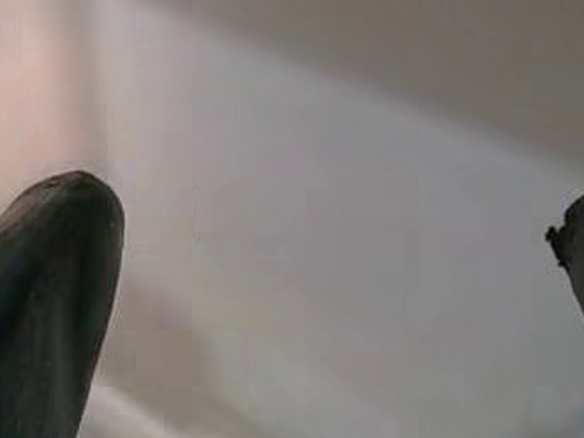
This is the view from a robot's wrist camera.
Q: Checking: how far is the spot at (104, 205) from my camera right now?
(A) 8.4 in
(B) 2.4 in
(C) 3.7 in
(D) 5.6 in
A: (C) 3.7 in
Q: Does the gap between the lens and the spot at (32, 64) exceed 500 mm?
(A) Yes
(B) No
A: (B) No
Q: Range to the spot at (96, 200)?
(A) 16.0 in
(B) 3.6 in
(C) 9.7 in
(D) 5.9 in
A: (B) 3.6 in
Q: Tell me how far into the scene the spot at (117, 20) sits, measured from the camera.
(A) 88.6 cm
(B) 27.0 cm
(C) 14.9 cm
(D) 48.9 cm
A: (B) 27.0 cm
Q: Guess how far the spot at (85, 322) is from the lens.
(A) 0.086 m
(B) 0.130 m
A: (A) 0.086 m
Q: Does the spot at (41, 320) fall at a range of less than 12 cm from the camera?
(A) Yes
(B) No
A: (A) Yes
